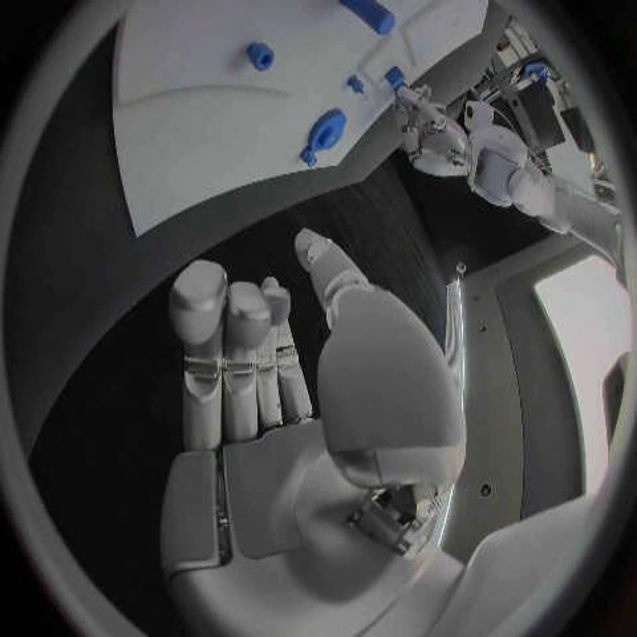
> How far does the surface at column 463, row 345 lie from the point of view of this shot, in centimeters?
About 131.1 centimeters.
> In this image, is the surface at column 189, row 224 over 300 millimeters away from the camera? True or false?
False.
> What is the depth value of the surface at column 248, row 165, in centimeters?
About 16.9 centimeters.
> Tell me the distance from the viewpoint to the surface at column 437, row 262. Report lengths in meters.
About 2.107 meters.
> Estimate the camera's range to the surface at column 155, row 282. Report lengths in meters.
About 0.196 meters.
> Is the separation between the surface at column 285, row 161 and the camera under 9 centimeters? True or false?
False.
